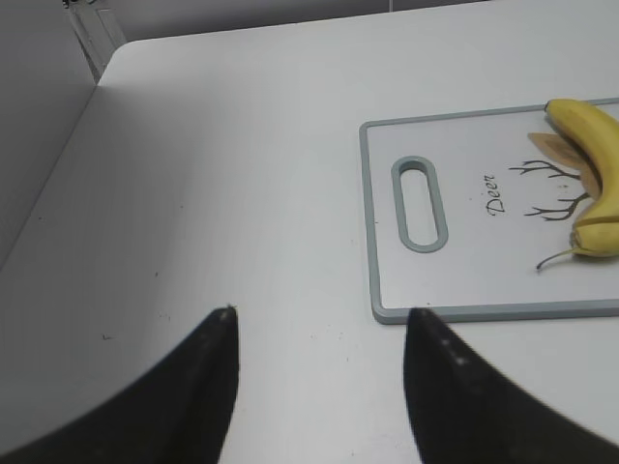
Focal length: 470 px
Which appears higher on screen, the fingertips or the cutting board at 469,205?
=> The cutting board at 469,205.
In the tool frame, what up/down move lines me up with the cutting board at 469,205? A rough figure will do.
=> 7 centimetres down.
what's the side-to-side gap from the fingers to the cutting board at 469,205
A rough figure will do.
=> 13 centimetres right.
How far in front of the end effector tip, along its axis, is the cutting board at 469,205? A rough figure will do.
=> Approx. 28 centimetres.
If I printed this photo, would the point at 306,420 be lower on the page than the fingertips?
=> Yes.
